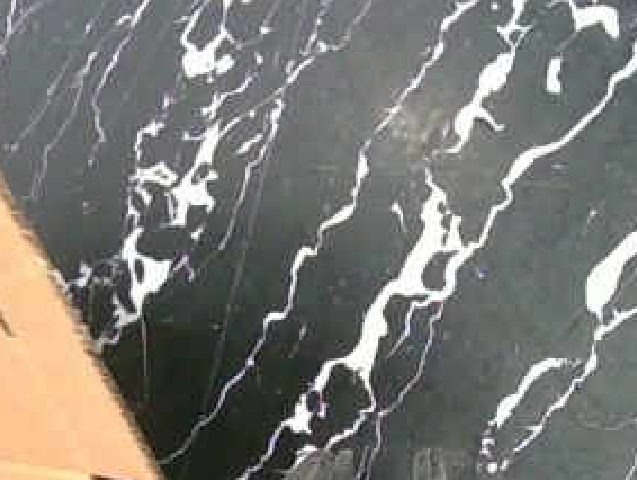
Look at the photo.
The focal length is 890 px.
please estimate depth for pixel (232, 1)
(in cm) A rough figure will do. 35 cm
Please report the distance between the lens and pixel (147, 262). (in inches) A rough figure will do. 13 in
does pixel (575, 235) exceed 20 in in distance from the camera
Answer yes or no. No
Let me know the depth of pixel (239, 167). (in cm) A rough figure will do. 33 cm
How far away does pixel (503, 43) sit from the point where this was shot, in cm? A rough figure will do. 28 cm
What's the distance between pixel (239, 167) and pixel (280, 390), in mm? 83 mm
